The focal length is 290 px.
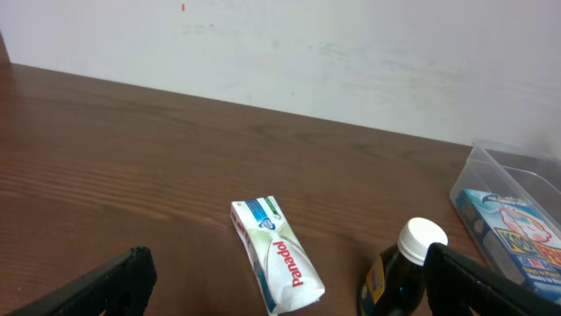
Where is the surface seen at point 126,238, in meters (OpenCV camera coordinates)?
(-0.160, 0.081, 0.289)

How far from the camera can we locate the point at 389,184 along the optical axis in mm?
459

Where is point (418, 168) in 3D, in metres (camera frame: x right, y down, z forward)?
(0.247, 0.017, 0.521)

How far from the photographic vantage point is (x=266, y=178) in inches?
16.33

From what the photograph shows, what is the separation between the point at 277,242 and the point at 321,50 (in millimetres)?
405

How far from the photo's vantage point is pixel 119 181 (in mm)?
356

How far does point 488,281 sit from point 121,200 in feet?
1.165

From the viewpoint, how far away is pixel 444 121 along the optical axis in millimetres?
615

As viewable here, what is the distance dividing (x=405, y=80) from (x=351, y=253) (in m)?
0.399

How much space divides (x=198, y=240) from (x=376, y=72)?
0.459 meters

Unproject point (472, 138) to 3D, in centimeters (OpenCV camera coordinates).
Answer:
(42.4, -4.6, 63.3)

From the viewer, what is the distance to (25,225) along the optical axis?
28.0 cm

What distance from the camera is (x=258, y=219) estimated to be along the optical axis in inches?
11.66

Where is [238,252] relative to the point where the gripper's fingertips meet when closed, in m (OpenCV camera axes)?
(-0.046, 0.064, 0.203)

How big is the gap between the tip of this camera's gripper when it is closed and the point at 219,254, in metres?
0.218

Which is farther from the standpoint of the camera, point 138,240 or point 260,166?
point 260,166

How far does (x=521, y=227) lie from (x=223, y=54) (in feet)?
1.770

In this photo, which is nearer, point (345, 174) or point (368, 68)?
point (345, 174)

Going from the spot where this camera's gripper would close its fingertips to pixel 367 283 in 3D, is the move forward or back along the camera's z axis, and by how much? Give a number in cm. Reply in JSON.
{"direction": "forward", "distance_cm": 15.9}

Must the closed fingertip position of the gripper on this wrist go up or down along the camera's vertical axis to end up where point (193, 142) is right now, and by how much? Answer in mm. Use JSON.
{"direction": "up", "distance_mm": 60}

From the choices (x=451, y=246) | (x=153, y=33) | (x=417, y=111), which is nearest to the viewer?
(x=451, y=246)

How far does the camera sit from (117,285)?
0.076 m

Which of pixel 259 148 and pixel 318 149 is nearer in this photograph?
pixel 259 148

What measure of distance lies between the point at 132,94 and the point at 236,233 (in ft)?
1.352

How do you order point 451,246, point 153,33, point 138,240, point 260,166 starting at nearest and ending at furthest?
point 138,240, point 451,246, point 260,166, point 153,33

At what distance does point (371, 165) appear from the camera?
500 millimetres

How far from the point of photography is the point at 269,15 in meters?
0.519
